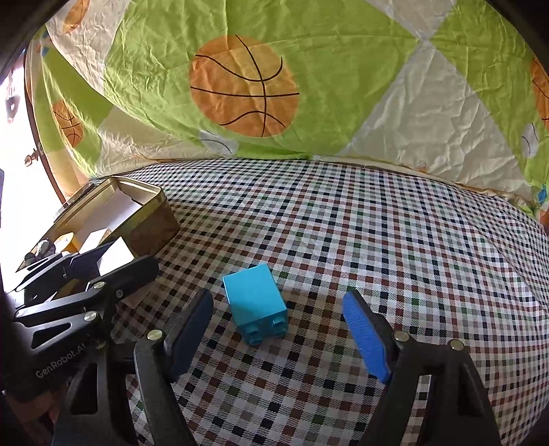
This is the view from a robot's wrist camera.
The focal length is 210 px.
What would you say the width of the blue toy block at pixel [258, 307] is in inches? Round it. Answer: 1
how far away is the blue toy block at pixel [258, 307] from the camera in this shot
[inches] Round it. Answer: 5
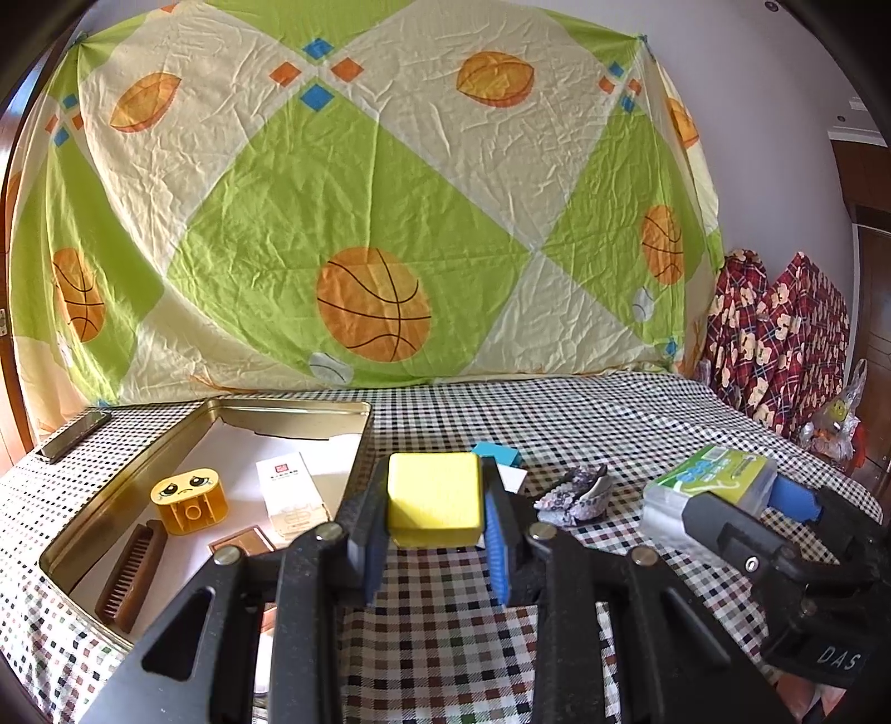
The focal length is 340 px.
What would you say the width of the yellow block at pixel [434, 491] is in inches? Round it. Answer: 1
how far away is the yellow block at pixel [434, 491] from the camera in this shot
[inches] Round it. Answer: 4
